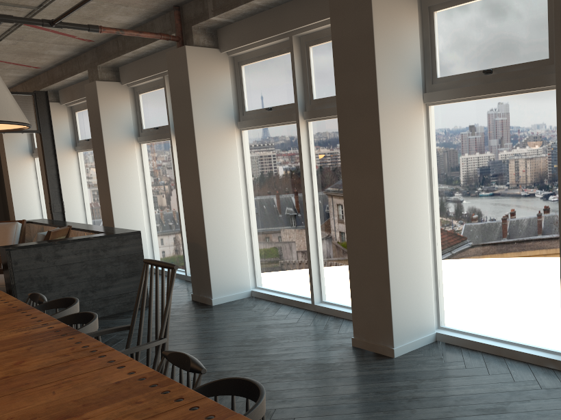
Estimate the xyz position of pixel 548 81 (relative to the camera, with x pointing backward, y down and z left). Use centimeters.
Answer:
(-331, -82, -164)

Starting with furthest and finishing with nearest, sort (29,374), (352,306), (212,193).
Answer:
(212,193)
(352,306)
(29,374)

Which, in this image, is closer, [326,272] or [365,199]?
[365,199]

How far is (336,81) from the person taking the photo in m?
4.29

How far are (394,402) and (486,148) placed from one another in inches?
72.2

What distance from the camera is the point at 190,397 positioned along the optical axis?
5.88 ft

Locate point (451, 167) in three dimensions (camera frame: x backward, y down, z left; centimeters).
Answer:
(-412, -32, -125)

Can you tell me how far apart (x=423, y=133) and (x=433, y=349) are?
5.37 feet

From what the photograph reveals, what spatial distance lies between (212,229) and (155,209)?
2641 mm

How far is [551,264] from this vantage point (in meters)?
3.46

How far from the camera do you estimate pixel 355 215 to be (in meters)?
4.28

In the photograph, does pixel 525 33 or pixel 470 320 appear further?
pixel 470 320

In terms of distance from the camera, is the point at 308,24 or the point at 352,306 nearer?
the point at 352,306

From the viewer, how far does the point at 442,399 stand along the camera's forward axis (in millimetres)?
3243

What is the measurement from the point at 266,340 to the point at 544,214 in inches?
100

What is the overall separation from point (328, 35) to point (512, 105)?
2.08 m

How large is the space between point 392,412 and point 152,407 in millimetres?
1824

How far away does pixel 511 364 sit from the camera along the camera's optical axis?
360 cm

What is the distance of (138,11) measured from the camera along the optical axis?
6.68 meters

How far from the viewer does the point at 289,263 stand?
6138mm

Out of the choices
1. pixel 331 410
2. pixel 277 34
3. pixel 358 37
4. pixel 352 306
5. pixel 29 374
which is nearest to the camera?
pixel 29 374

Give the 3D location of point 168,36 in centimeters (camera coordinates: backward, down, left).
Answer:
(-631, -173, 106)

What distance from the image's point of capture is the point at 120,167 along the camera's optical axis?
28.9 ft
